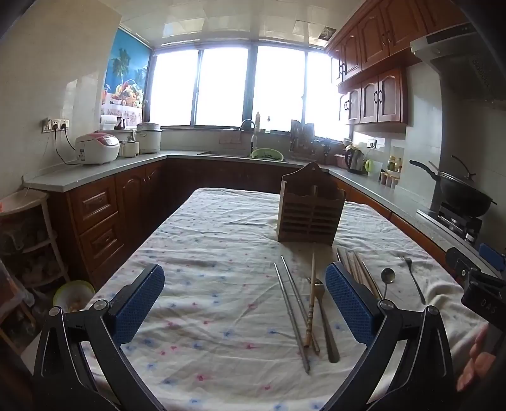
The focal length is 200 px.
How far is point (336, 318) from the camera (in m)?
0.228
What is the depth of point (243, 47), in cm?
180.2
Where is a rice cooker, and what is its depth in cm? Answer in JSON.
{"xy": [94, 147], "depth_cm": 93.2}
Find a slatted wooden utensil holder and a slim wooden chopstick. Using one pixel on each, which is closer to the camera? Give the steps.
Slatted wooden utensil holder: at (311, 201), depth ≈ 40.6 cm
Slim wooden chopstick: at (313, 264), depth ≈ 35.5 cm
Comparison: 35.5 < 40.6
Closer: slim wooden chopstick
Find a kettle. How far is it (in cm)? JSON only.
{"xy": [354, 157], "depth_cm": 153.0}
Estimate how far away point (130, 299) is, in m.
0.068
